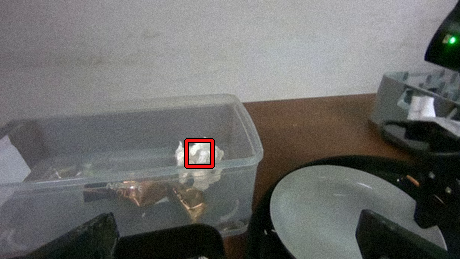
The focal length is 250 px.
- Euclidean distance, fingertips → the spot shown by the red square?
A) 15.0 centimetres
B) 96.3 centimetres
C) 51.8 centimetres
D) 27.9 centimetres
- D
